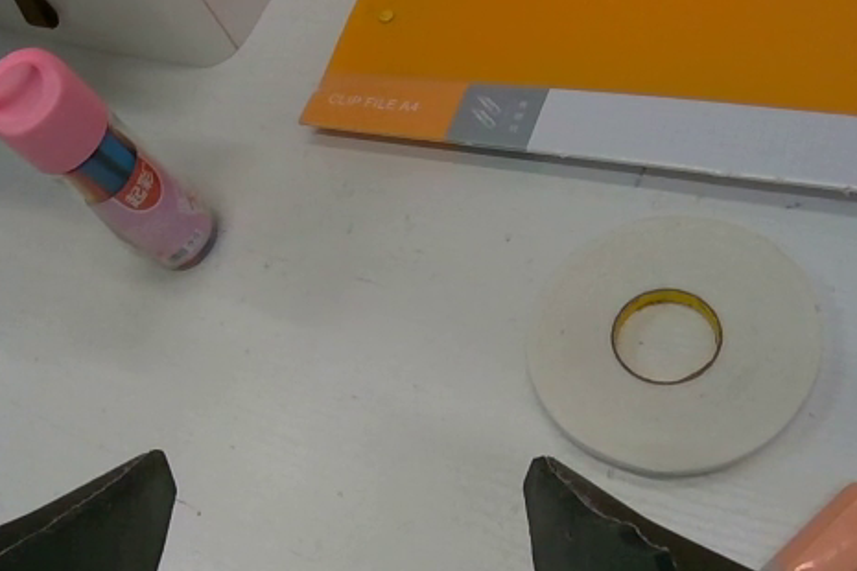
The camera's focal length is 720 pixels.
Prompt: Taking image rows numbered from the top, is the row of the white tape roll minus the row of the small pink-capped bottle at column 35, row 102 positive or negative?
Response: positive

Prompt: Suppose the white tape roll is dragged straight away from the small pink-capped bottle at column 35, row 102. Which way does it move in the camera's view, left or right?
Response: right

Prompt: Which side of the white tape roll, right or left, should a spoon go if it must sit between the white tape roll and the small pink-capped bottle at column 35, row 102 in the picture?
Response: left

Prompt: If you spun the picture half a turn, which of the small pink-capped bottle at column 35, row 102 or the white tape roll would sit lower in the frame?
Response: the small pink-capped bottle

